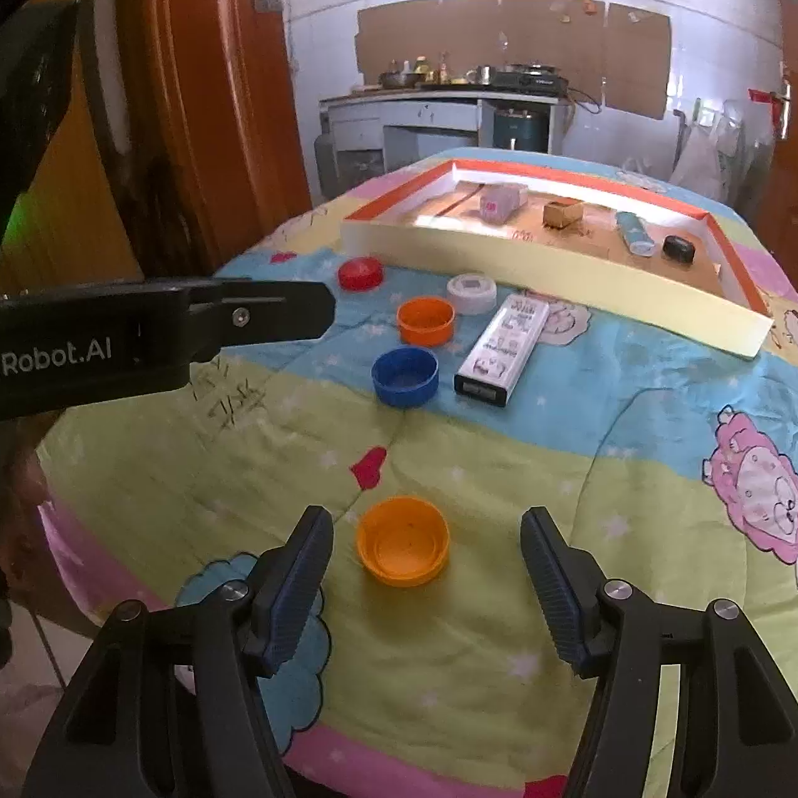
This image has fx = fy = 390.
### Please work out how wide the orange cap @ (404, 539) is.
3.0 cm

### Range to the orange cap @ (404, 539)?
12.6 cm

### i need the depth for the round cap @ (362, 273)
23.5 cm

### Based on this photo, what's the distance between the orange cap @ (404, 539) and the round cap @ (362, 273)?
17.5 cm

